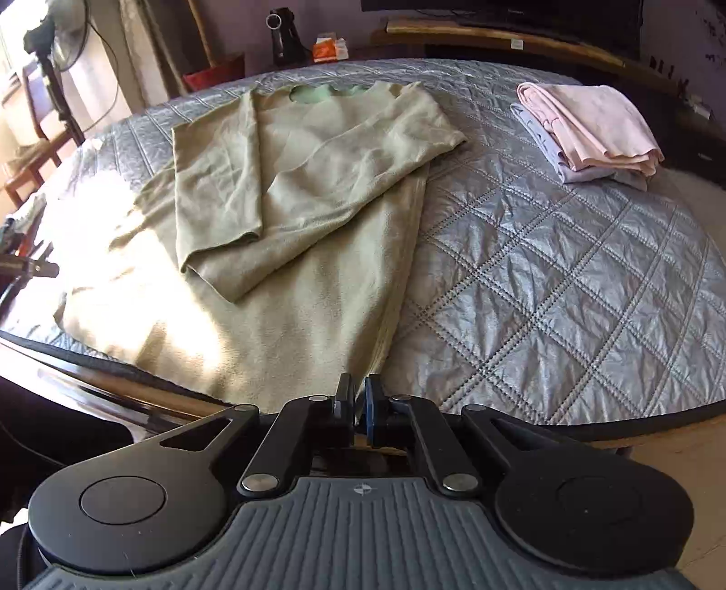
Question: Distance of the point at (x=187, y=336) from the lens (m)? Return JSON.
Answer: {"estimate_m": 0.220}

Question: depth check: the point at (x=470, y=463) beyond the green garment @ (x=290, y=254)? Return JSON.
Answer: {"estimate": false}

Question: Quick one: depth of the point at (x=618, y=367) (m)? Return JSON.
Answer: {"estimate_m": 0.168}

